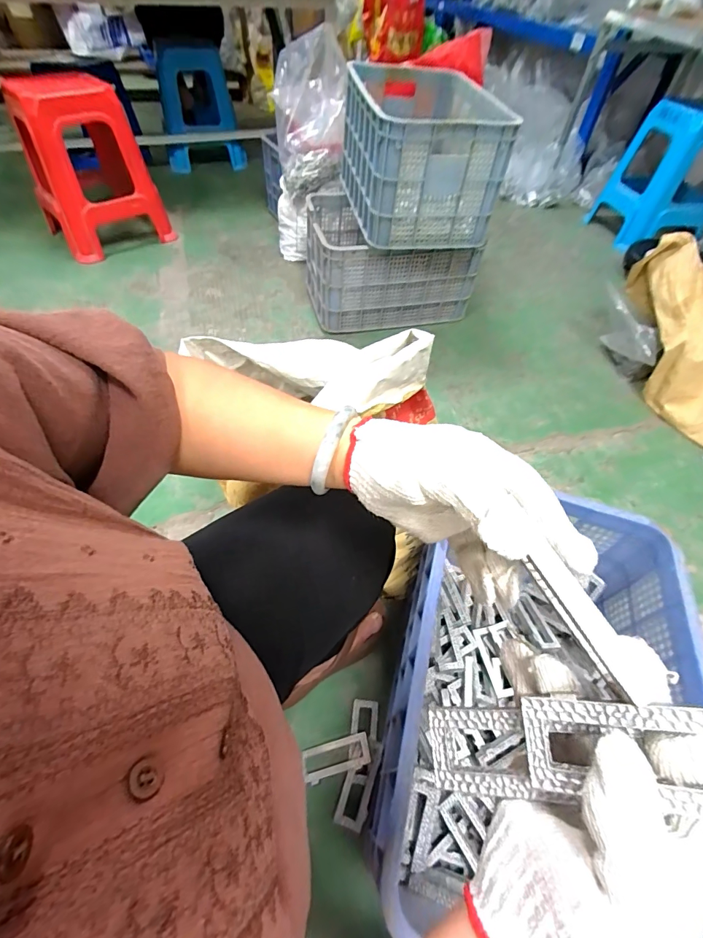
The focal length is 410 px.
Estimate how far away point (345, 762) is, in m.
0.629
